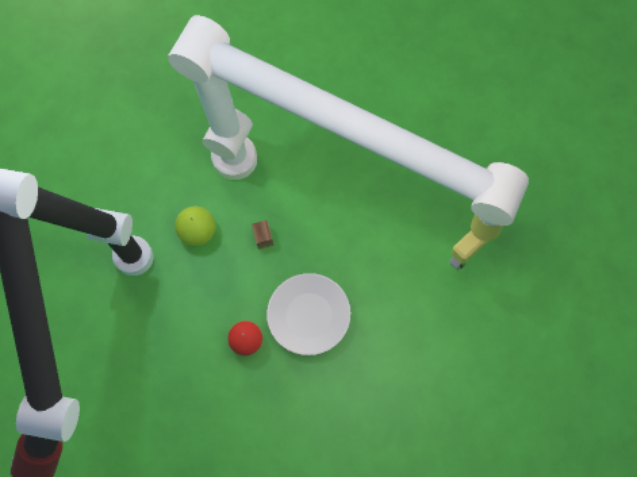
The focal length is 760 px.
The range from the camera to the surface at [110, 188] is 5 ft.
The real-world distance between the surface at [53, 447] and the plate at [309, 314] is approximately 2 ft.
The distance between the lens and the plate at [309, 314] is 5 ft.
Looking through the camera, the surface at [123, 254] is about 5 ft away.
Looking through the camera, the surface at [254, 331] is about 5 ft away.
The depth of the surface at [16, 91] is 6 ft.
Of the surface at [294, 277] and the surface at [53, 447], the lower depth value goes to the surface at [53, 447].
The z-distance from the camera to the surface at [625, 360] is 5 ft.
